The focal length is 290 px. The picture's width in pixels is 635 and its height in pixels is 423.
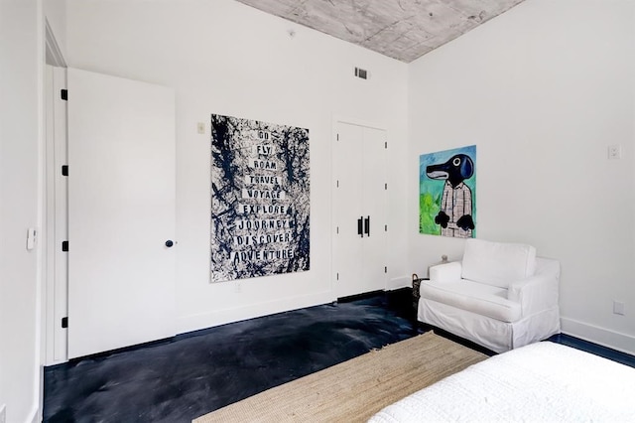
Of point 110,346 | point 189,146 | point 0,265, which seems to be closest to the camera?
point 0,265

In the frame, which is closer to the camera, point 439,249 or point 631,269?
point 631,269

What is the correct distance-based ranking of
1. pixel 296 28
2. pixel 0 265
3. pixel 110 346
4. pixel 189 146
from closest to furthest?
pixel 0 265 → pixel 110 346 → pixel 189 146 → pixel 296 28

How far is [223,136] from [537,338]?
12.6 feet

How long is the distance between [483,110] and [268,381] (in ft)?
13.2

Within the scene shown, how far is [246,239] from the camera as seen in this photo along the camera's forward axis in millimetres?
3445

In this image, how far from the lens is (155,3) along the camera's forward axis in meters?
2.96

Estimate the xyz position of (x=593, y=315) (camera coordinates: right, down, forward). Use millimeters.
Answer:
(2752, 1033, 2883)

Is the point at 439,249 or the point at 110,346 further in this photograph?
the point at 439,249

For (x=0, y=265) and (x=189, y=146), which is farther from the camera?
(x=189, y=146)

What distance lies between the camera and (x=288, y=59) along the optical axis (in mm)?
3752

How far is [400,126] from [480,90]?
127 cm

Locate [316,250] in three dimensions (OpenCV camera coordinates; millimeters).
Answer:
(-20, 539, 3979)

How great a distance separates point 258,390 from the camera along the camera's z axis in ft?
6.92

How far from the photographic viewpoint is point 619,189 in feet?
8.94

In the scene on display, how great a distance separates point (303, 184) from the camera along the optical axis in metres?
3.85

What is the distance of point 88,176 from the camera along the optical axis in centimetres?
256

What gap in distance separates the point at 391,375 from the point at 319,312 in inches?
60.6

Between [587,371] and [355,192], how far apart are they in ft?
10.9

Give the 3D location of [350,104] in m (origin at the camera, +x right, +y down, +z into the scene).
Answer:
(0.49, -1.58, 4.29)

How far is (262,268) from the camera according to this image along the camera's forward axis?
3.55 metres

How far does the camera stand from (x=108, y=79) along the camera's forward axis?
2.63 m

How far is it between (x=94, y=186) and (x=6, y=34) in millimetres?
1444
